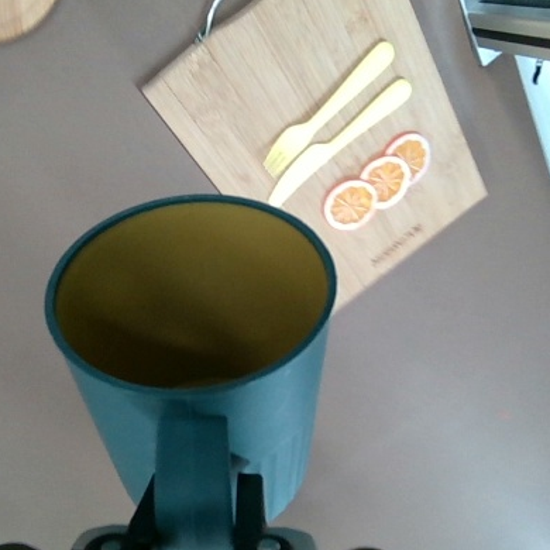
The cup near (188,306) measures 7 cm across.
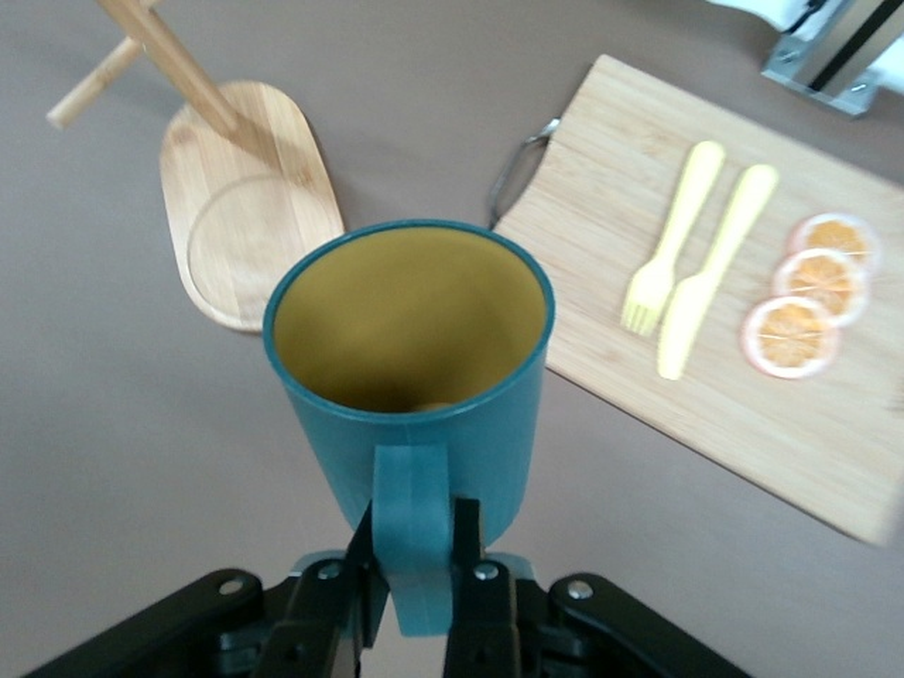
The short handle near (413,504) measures 2 cm across.
